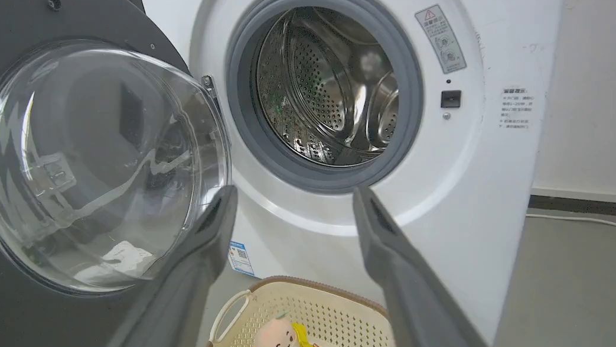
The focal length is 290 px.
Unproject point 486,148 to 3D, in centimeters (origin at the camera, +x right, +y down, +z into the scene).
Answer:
(21.7, -3.1, 36.6)

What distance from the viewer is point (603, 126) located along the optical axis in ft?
2.373

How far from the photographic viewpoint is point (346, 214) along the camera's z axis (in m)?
0.533

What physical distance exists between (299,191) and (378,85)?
1.268 feet

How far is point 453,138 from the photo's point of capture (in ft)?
1.297

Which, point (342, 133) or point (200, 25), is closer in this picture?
point (200, 25)

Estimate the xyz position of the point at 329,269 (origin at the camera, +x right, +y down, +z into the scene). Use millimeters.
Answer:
(43, 197, 602)

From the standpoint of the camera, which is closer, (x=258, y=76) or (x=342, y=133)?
(x=258, y=76)

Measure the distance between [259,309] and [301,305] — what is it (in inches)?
3.35

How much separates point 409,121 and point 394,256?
361 millimetres

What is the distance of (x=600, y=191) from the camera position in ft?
2.586

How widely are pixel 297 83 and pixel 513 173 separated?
54.0 cm

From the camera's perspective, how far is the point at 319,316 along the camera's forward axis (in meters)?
0.576

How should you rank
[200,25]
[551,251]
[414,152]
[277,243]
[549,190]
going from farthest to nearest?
[549,190] → [551,251] → [277,243] → [200,25] → [414,152]

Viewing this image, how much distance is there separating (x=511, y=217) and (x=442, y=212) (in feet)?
0.270

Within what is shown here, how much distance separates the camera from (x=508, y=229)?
1.315 ft

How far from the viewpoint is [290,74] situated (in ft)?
2.385

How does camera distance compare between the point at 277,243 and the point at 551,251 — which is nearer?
the point at 277,243

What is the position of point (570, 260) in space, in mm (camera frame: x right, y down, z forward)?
(619, 205, 701)

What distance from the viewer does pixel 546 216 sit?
0.839 metres

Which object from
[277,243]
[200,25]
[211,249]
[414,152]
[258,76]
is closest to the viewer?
[211,249]

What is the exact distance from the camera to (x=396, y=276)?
76 mm

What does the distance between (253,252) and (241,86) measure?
0.394 m
